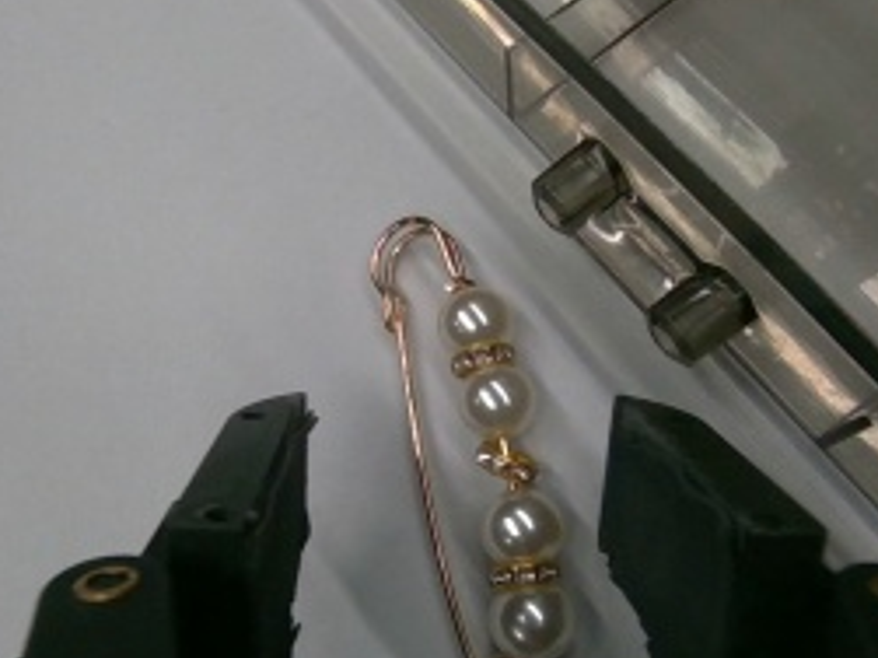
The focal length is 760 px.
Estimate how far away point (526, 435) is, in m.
0.117
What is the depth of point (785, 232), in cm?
11.8
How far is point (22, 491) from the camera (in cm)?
12.9
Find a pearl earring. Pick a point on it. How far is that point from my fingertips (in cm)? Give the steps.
Where the fingertips would meet: pixel (439, 453), depth ≈ 11.2 cm
Pearl earring: pixel (522, 523), depth ≈ 10.8 cm
Ahead = object depth - fingertip depth = 10.8 - 11.2 = -0.4 cm
Right of the fingertips ≈ 1.2 cm
Down from the fingertips ≈ 1.0 cm
Total distance = √(ahead² + right² + down²) = √((-0.4)² + 1.2² + 1.0²) = 1.6 cm
